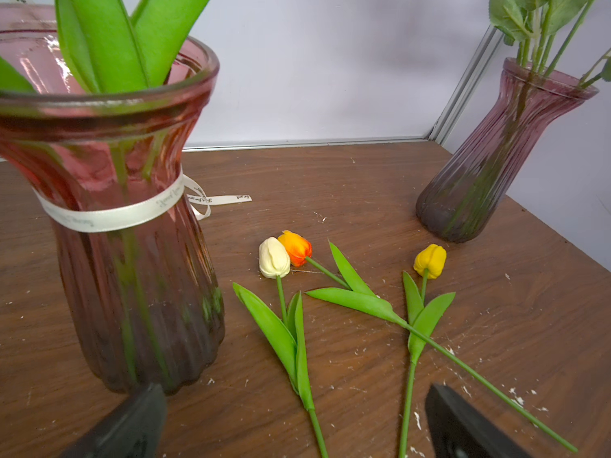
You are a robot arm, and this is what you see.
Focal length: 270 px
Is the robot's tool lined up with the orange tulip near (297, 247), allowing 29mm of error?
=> No
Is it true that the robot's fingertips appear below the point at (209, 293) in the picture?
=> Yes
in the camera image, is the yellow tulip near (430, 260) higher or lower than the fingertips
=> Higher
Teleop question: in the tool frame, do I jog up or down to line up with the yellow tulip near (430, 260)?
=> down
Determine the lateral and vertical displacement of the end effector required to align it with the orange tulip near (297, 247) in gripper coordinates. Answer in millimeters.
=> right 8, down 71
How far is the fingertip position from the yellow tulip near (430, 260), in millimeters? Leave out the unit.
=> 314
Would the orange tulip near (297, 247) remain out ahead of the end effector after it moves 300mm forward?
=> No
